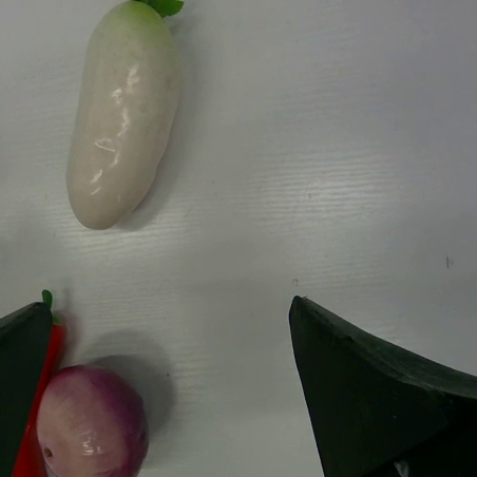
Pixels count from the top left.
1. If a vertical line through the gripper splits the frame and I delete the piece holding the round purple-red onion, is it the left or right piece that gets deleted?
left
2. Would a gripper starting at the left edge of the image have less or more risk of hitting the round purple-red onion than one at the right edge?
more
